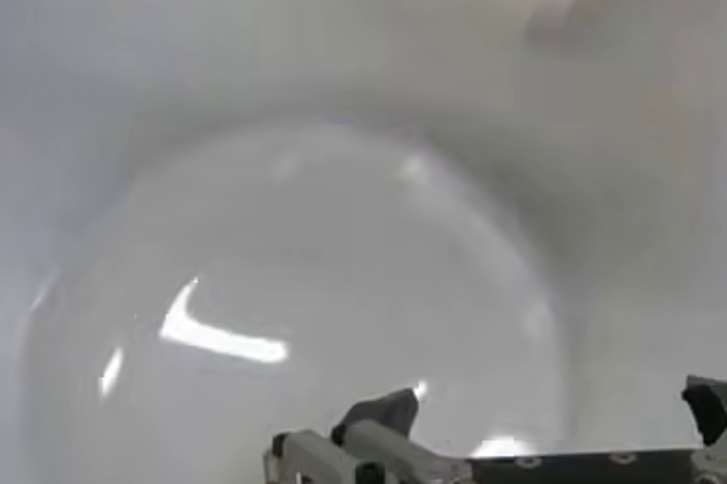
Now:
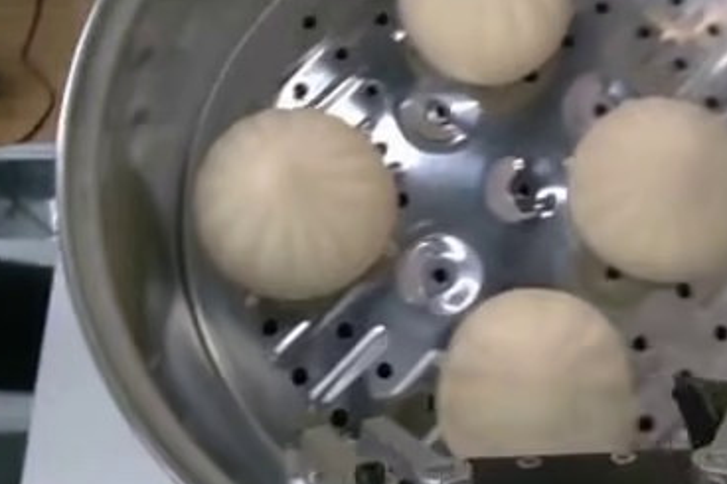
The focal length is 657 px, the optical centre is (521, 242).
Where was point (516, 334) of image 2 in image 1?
out of view
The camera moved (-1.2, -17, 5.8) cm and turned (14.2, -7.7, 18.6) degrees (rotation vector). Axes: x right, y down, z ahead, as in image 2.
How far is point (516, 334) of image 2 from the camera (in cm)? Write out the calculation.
Match in image 1: out of view, so can't triangulate
Depth ~ 24.5 cm
